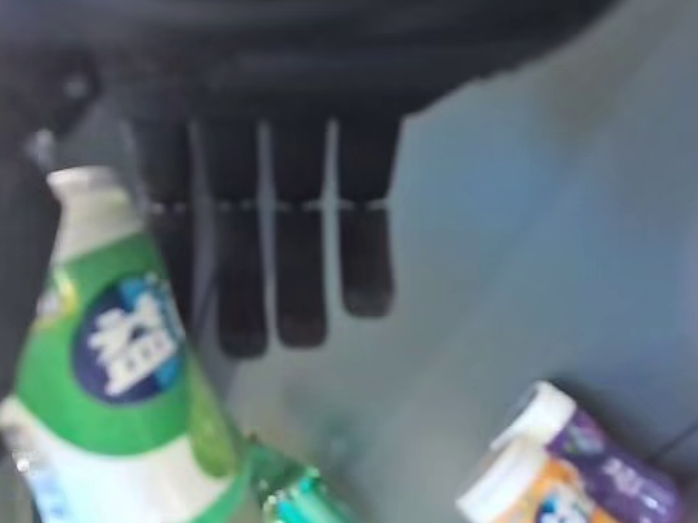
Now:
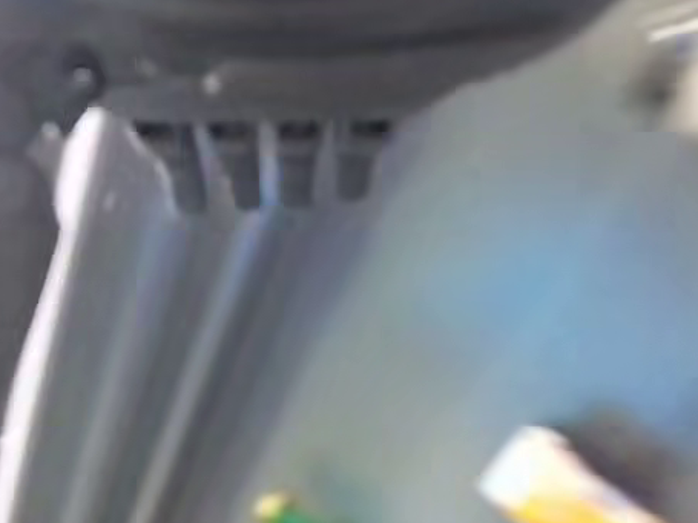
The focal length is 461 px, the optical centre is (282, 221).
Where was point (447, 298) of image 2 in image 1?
[414, 217]
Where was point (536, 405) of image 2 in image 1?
[520, 350]
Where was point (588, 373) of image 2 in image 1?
[591, 314]
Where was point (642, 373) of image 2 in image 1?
[666, 317]
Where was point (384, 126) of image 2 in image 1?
on the gripper
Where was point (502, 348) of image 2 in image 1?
[481, 280]
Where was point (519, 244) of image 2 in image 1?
[509, 143]
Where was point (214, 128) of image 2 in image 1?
on the gripper
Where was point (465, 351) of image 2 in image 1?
[435, 283]
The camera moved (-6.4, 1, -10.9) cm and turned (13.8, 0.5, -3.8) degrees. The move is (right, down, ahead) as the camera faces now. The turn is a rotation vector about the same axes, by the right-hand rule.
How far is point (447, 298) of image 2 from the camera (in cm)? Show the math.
In image 1: (414, 217)
Lens distortion: small
Without the rotation = (414, 217) rotated by (-13.8, -0.5, 3.8) degrees = (410, 339)
Parallax in y = 339 - 298 = 41 px
Pixels from centre = 339 - 221 = 118 px
Depth = (focal length * move down - pixels from centre * move ahead) / parallax = (461 * 1 - 118 * (-10.9)) / 41 = (461 - (-1286.2)) / 41 = 1747.2 / 41 = 42.6 cm
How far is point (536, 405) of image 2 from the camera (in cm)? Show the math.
In image 1: (520, 350)
Lens distortion: small
Without the rotation = (520, 350) rotated by (-13.8, -0.5, 3.8) degrees = (527, 498)
Parallax in y = 498 - 405 = 93 px
Pixels from centre = 498 - 221 = 277 px
Depth = (focal length * move down - pixels from centre * move ahead) / parallax = (461 * 1 - 277 * (-10.9)) / 93 = (461 - (-3019.3)) / 93 = 3480.3 / 93 = 37.4 cm
